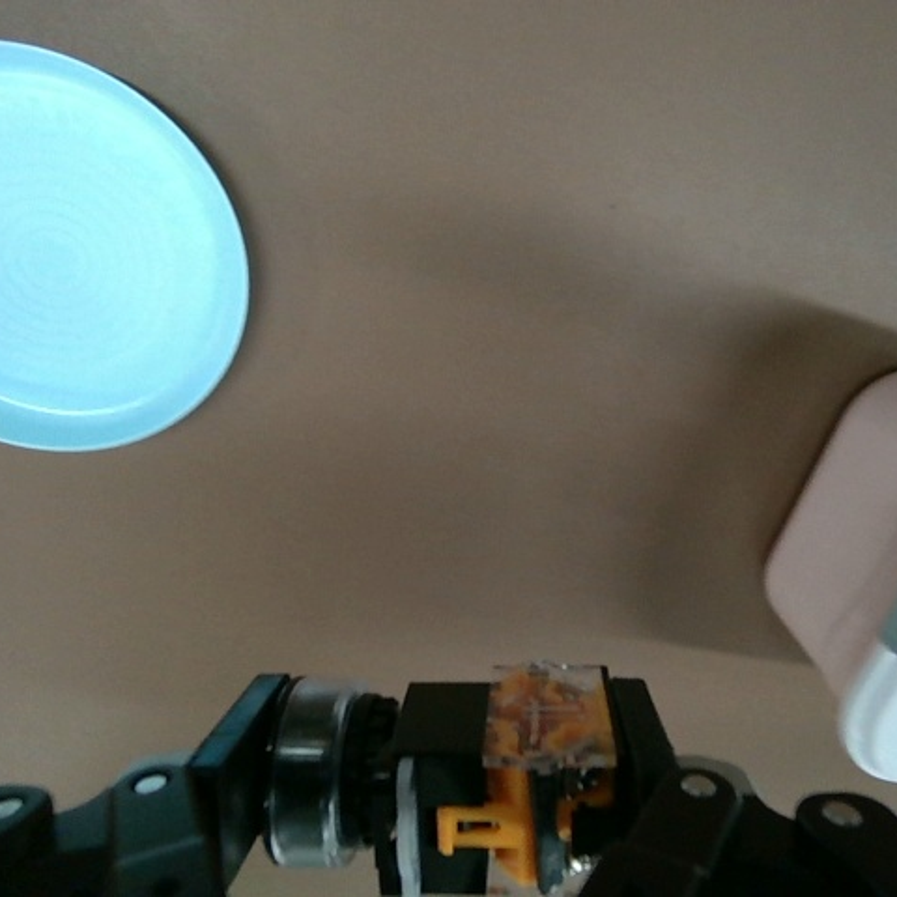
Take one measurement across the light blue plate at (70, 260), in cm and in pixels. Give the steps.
True size ≈ 18.3 cm
Edge pixels: (69, 58), (69, 449)
Size in pixels = 449 − 58 = 391 px
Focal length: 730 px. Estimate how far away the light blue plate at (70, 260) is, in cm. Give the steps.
Depth = focal length × true size ÷ size in pixels = 730 × 18.3 ÷ 391 = 34.2 cm
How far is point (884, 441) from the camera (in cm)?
42.3
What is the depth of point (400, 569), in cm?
46.2
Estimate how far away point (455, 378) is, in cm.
41.7
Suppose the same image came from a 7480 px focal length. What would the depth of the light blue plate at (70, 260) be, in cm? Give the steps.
Depth = focal length × true size ÷ size in pixels = 7480 × 18.3 ÷ 391 = 350.1 cm
